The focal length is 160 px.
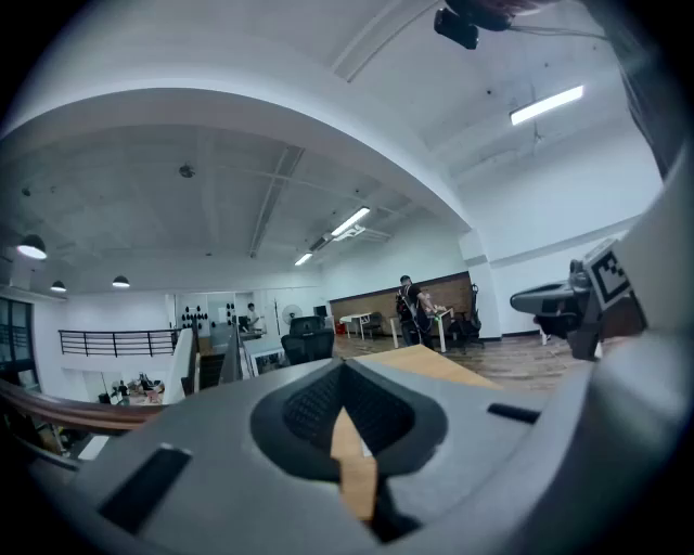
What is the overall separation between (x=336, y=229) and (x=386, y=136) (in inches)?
95.88

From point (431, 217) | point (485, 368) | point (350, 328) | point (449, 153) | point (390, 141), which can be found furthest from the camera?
point (350, 328)

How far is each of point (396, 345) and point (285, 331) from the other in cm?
368.9

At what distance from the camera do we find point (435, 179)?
5.725ft

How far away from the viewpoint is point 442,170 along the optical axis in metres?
2.254

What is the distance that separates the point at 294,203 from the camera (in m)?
3.170

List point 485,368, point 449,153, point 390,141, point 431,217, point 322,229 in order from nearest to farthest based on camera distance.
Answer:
point 390,141
point 485,368
point 449,153
point 431,217
point 322,229

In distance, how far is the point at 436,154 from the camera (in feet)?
7.116

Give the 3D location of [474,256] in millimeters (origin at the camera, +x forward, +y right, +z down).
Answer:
(2611, 2376, -408)

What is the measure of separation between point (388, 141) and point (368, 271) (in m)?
3.968

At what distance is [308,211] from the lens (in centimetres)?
359.6

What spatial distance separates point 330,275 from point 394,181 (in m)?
5.205

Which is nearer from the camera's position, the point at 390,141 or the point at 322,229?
the point at 390,141

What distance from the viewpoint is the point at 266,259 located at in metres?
5.277

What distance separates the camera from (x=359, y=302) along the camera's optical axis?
5391mm

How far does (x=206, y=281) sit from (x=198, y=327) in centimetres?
150.2

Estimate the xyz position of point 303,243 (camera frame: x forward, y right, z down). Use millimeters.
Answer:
(5298, -1472, -1160)

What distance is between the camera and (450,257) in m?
3.241

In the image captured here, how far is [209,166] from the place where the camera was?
1.753 meters

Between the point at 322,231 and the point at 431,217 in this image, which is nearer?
the point at 431,217

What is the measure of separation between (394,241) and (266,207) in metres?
3.249

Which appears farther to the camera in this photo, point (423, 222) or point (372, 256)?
point (372, 256)

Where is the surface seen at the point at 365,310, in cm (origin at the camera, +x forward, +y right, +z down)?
(519.5, 60.0, 104.8)
